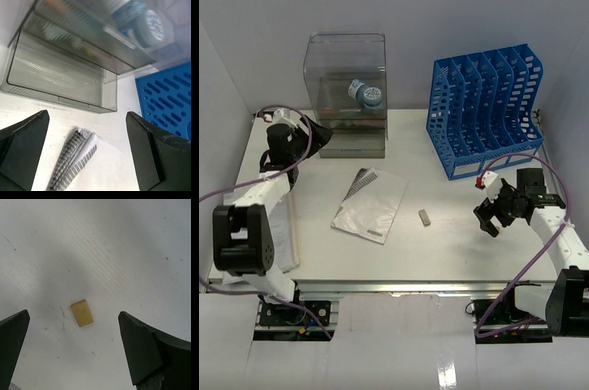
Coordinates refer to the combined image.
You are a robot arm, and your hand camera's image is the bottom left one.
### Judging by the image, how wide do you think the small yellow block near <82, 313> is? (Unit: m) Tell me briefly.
To fit around the small yellow block near <82, 313>, the fingers should spread 0.022m.

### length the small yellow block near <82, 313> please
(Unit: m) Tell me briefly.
Lengthwise, the small yellow block near <82, 313> comes in at around 0.035m.

